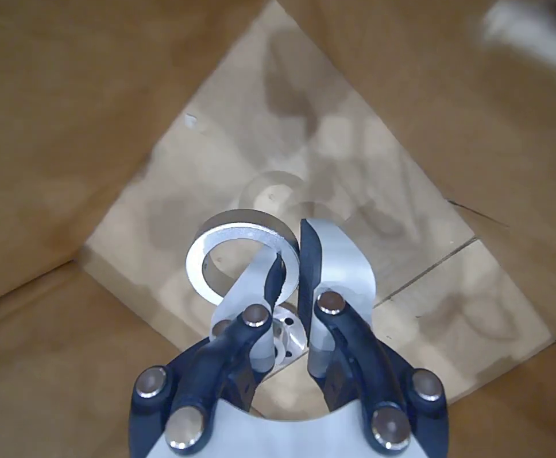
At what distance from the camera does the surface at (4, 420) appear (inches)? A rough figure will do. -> Approximately 6 in.
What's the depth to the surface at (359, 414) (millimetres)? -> Approximately 65 mm.
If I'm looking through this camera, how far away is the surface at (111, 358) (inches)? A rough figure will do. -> Approximately 8 in.
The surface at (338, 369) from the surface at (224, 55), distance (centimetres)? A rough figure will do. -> Approximately 17 cm.
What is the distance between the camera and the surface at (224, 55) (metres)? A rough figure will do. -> Approximately 0.16 m.
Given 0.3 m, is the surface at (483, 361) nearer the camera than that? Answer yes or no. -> Yes.
